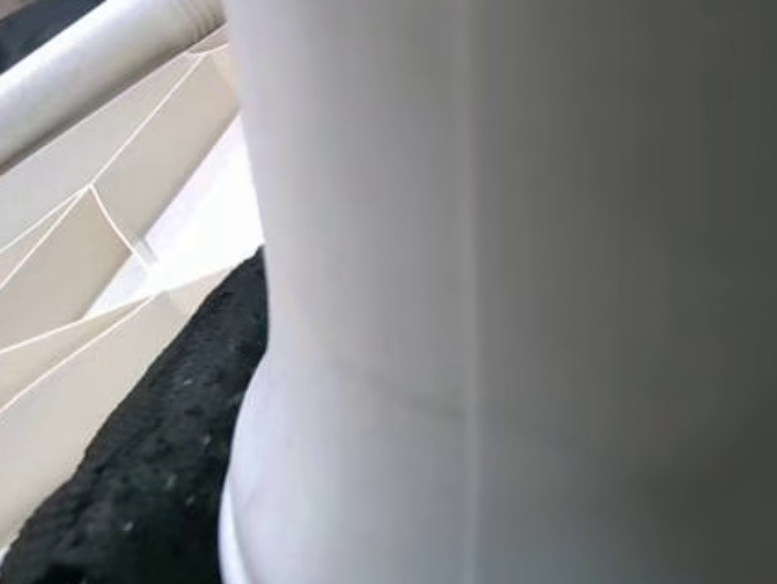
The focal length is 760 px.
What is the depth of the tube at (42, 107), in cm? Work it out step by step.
Real size ≈ 3.4 cm
Endpoints: (15, 66), (58, 130)
Size in the image = √((58 - 15)² + (130 - 66)²) = 77 px
Depth = focal length × real size / size in the image = 760 × 3.4 / 77 = 33.6 cm
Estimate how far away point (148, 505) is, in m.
0.06
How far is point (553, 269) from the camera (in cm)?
4.7
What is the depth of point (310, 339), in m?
0.06
